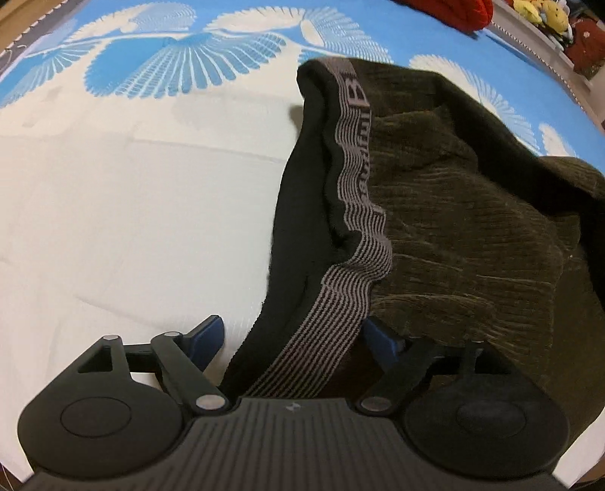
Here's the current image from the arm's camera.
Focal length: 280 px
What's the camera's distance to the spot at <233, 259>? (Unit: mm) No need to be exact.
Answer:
191
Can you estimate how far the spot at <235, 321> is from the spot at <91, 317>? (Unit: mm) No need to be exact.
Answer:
107
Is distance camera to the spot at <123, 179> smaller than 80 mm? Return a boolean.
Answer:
false
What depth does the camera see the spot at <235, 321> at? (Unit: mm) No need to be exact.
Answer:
176
